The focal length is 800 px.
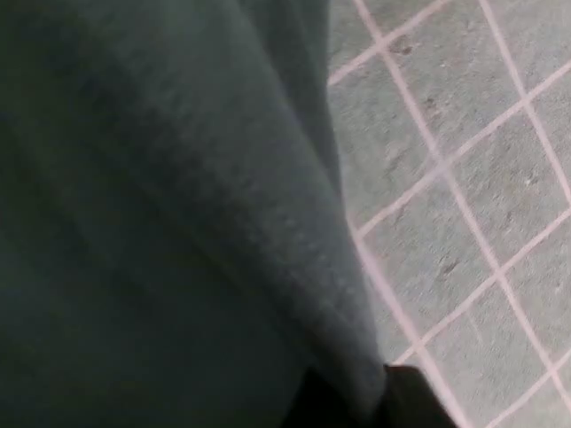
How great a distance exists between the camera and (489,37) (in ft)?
0.881

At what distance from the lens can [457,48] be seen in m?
0.264

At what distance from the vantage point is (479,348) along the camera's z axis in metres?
0.287

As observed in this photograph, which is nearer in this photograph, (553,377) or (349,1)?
(349,1)

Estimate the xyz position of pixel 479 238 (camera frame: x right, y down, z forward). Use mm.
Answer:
(68, 9, 279)

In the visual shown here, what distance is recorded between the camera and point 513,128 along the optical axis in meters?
0.278

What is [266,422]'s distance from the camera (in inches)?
8.21

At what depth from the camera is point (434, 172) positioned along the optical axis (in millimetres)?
268

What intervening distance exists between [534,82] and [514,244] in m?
0.058

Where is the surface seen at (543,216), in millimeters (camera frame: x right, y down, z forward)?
(94, 1, 289)

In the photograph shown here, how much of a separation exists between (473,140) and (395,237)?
44 millimetres

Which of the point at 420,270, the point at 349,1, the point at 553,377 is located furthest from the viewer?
the point at 553,377

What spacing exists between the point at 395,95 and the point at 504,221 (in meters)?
0.064

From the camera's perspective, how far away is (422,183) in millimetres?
267

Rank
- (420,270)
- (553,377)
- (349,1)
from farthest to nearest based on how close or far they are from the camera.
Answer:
(553,377) > (420,270) > (349,1)

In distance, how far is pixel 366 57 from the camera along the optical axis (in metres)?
0.252

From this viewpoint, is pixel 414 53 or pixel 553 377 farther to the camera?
pixel 553 377

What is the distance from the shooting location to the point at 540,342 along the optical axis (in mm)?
298

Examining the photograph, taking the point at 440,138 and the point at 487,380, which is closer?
the point at 440,138

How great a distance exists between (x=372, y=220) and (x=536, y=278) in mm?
75

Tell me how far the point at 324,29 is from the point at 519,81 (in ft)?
0.253

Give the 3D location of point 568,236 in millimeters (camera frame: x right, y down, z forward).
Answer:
(106, 8, 295)
